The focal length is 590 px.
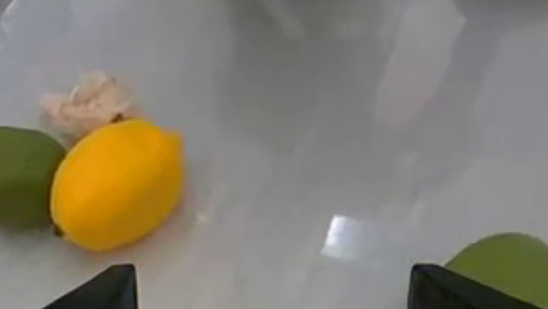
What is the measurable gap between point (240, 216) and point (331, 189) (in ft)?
0.156

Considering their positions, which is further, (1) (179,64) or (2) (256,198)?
(1) (179,64)

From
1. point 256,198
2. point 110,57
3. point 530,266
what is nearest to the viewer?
point 530,266

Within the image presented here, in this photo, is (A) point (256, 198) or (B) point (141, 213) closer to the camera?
(B) point (141, 213)

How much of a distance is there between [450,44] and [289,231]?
16.0cm

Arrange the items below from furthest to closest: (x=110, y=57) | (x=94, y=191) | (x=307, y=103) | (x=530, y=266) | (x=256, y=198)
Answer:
(x=110, y=57) → (x=307, y=103) → (x=256, y=198) → (x=94, y=191) → (x=530, y=266)

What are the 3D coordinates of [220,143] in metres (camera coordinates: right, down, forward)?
(-0.030, -0.006, 0.319)

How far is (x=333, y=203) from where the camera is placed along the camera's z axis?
29.2 cm

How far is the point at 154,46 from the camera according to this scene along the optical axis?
0.373m

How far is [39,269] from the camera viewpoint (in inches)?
10.68

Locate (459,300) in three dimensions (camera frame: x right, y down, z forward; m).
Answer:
(0.027, 0.022, 0.089)

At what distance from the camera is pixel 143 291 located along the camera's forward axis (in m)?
0.264

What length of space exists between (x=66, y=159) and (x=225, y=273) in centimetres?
8.9

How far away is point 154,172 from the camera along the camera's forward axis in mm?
260

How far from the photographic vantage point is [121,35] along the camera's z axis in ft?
1.248

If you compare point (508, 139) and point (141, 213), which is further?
point (508, 139)

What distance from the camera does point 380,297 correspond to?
10.23 inches

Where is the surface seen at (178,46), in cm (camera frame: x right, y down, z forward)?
(-6.1, -6.7, 37.2)

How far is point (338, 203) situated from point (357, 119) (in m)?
0.056

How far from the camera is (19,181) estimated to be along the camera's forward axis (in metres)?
0.262

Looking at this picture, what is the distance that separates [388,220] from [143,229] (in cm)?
11.5

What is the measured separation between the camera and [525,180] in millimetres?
298

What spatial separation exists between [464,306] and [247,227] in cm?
20.2
